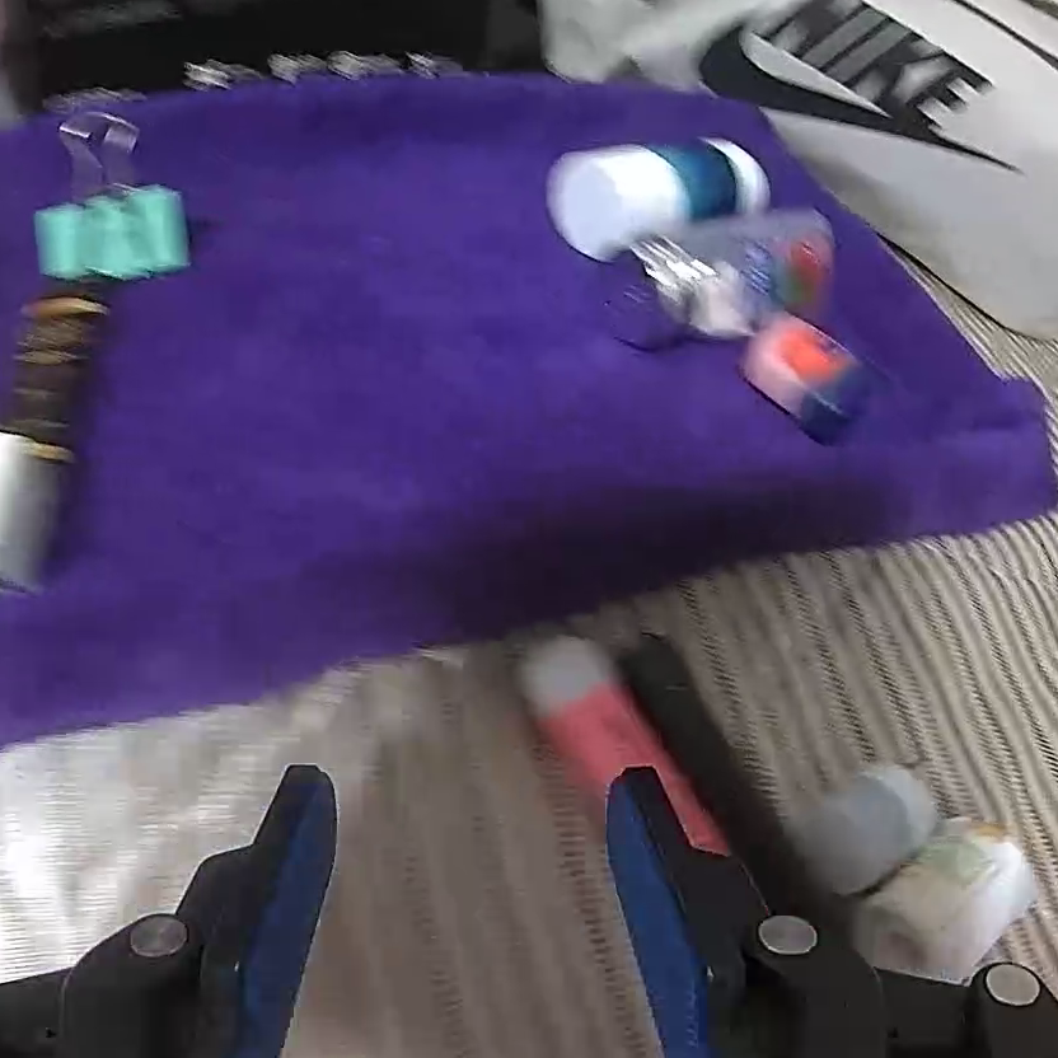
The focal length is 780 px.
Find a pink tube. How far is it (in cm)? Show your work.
Location: (599, 724)
Edge pixels: (579, 780), (654, 732)
Size in pixels = sqrt((654 - 579)^2 + (780 - 732)^2) = 89 px
Physical size: about 1.8 cm
Distance from the camera = focal length * physical size / size in pixels = 780 * 1.8 / 89 = 15.8 cm
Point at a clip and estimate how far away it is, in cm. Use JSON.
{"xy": [115, 239], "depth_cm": 20.4}
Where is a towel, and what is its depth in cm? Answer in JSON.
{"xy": [354, 417], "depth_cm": 19.4}
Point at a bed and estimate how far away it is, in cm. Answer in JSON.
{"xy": [1053, 698], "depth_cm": 18.3}
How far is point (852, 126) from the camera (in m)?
0.257
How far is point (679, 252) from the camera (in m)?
0.203
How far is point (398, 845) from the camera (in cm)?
14.5
